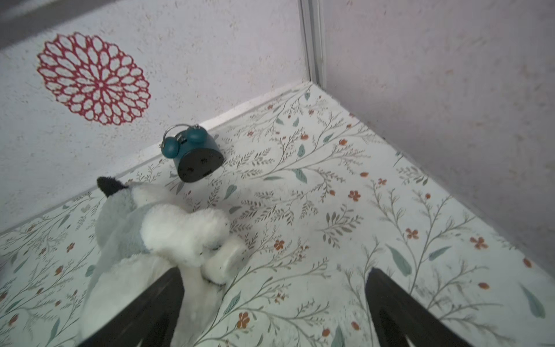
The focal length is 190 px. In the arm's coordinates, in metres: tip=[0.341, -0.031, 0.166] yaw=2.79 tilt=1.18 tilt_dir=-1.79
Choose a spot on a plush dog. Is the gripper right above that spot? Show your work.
Plush dog: pixel (168, 234)
Going straight down, the gripper lands at: (319, 315)
Offset right in the image ≈ -0.125 m
Offset up in the image ≈ 0.053 m
Image right, in the arm's axes = (cos(yaw), sin(yaw)) = (cos(2.79), sin(2.79)) = (-0.939, 0.344)
Image up, in the arm's axes = (-sin(yaw), cos(yaw)) = (-0.344, -0.939)
Move = offset right × image right + offset up × image up = -0.125 × (-0.939, 0.344) + 0.053 × (-0.344, -0.939) = (0.099, -0.093) m
Target = tip + move = (0.341, -0.031) + (0.099, -0.093) = (0.440, -0.124) m
Length of the move = √(0.099² + (-0.093)²) = 0.136 m
Lined up (within 0.02 m)? 0.136 ≥ 0.02, so no
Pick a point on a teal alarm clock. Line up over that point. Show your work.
Teal alarm clock: pixel (195, 153)
Going straight down, the gripper lands at: (319, 315)
Offset right in the image ≈ -0.176 m
Offset up in the image ≈ 0.213 m
Image right, in the arm's axes = (cos(yaw), sin(yaw)) = (cos(2.79), sin(2.79)) = (-0.939, 0.344)
Image up, in the arm's axes = (-sin(yaw), cos(yaw)) = (-0.344, -0.939)
Move = offset right × image right + offset up × image up = -0.176 × (-0.939, 0.344) + 0.213 × (-0.344, -0.939) = (0.092, -0.261) m
Target = tip + move = (0.341, -0.031) + (0.092, -0.261) = (0.433, -0.292) m
Length of the move = √(0.092² + (-0.261)²) = 0.277 m
Lined up before the move (within 0.02 m)? 0.277 ≥ 0.02, so no
